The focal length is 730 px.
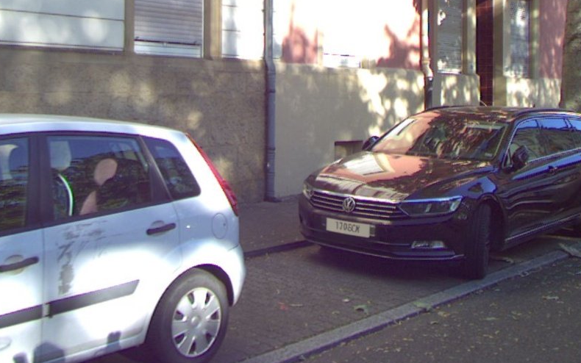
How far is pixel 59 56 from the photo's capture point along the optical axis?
7641 millimetres

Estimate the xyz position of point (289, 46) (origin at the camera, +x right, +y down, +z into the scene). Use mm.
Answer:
(-27, -1885, 10559)

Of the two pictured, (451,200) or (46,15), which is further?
(46,15)

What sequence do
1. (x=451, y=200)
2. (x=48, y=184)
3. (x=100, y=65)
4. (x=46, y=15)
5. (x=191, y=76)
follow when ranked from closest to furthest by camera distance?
1. (x=48, y=184)
2. (x=451, y=200)
3. (x=46, y=15)
4. (x=100, y=65)
5. (x=191, y=76)

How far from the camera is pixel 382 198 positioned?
6.70 meters

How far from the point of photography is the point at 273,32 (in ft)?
33.6

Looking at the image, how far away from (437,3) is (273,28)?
4545 mm

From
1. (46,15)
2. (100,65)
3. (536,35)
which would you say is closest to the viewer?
(46,15)

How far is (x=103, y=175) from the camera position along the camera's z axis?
4.36 m

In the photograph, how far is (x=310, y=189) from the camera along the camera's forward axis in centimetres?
733

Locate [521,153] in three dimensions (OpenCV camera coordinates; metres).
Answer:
(2.16, -0.28, 7.26)

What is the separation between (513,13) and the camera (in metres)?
16.0

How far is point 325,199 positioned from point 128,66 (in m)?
2.88

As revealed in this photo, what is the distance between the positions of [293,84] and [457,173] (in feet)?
14.2

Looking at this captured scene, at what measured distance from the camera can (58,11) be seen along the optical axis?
7673 mm

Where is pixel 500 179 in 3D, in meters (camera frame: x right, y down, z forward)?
(1.90, -0.04, 7.01)

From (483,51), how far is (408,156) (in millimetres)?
9685

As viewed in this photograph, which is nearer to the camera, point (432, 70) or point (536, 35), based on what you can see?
point (432, 70)

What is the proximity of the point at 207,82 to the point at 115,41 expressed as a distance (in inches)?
57.5

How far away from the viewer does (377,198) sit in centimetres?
670

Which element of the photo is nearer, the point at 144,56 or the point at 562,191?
the point at 562,191

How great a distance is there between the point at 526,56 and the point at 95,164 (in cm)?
1401

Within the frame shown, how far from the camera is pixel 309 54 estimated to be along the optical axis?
1092cm
